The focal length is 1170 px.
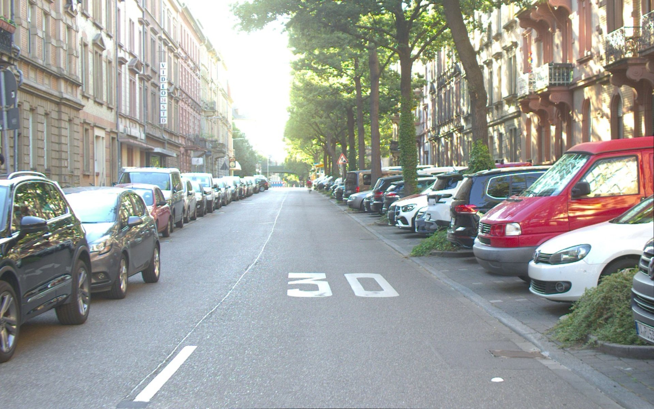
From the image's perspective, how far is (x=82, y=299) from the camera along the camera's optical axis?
490 inches

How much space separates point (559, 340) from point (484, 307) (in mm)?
3323

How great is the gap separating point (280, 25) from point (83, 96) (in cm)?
1459

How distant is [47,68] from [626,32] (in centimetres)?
2024

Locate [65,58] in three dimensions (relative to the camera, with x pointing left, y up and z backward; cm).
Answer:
(1007, 548, -4533)

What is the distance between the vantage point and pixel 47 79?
138 ft

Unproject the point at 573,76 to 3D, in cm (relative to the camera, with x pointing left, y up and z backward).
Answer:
(-945, 465, -4430)

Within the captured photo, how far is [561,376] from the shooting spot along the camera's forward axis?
9.46m

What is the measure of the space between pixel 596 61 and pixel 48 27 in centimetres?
1983

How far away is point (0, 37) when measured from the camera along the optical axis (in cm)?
3067

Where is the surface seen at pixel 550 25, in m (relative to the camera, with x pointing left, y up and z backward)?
(-9.70, 7.43, -50.07)

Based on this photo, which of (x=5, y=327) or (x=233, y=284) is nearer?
(x=5, y=327)

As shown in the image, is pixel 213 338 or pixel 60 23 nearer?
pixel 213 338

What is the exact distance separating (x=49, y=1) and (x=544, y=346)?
3470 centimetres

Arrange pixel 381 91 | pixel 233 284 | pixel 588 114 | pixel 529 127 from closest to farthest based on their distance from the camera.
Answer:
pixel 233 284 → pixel 588 114 → pixel 529 127 → pixel 381 91

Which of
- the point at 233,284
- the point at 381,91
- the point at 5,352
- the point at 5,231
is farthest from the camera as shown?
the point at 381,91

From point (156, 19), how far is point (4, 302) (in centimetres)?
6452

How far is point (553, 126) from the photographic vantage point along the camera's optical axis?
5039 cm

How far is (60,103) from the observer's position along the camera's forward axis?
4402 cm

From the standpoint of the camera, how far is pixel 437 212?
25.7 meters

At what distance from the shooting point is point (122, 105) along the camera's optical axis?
58.3 metres

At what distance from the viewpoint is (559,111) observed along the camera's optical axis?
48.2 meters

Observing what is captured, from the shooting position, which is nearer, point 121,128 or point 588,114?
point 588,114
